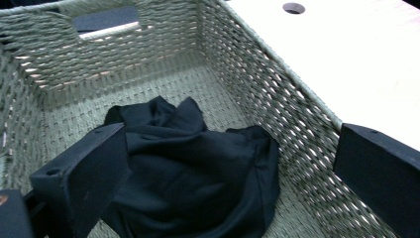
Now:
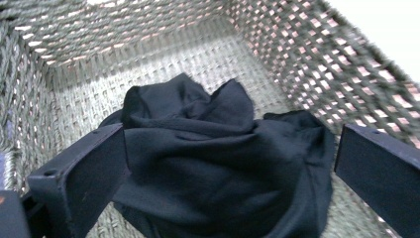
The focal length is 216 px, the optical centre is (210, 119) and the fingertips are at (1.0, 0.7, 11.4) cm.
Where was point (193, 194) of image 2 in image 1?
[154, 185]
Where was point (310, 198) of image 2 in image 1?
[257, 195]
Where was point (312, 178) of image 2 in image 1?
[259, 179]
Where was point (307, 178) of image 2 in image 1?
[255, 178]
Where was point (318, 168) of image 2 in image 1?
[264, 170]
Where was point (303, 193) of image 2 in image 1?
[251, 191]
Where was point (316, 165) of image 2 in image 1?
[263, 168]
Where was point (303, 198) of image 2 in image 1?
[251, 195]
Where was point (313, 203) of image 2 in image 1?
[260, 199]
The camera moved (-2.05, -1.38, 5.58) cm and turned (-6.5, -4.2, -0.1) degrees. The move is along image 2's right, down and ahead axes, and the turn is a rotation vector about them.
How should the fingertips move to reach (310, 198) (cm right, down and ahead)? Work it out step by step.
Same point in image 1: (257, 195)
Lens distortion: small
Corrected for the turn = (257, 195) rotated by (6.5, 4.2, 0.1) degrees = (272, 170)
Parallax in x = 272 - 310 = -38 px
Pixels from centre = 272 - 210 = 62 px
Depth = (focal length * move right - pixels from centre * move ahead) / parallax = (216 * (-2.05) - 62 * 5.58) / (-38) = (-442.8 - 345.96) / (-38) = -788.76 / (-38) = 20.8 cm
Right of the camera ≈ 9.8 cm
Down from the camera ≈ 7.7 cm
Offset = (right, down, depth) - fingertips = (9.8, 7.7, 20.8) - (1.0, 0.7, 11.4) = (8.8, 7.0, 9.4) cm
Is that point where the fingertips would close? no
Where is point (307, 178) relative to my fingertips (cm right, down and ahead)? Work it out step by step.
Same point in image 1: (255, 178)
Lens distortion: small
Corrected for the turn = (255, 178) rotated by (6.5, 4.2, 0.1) degrees = (270, 153)
Parallax in x = 270 - 307 = -37 px
Pixels from centre = 270 - 210 = 60 px
Depth = (focal length * move right - pixels from centre * move ahead) / parallax = (216 * (-2.05) - 60 * 5.58) / (-37) = (-442.8 - 334.8) / (-37) = -777.6 / (-37) = 21.0 cm
Right of the camera ≈ 9.5 cm
Down from the camera ≈ 5.9 cm
Offset = (right, down, depth) - fingertips = (9.5, 5.9, 21.0) - (1.0, 0.7, 11.4) = (8.5, 5.2, 9.6) cm
Is that point where the fingertips would close? no
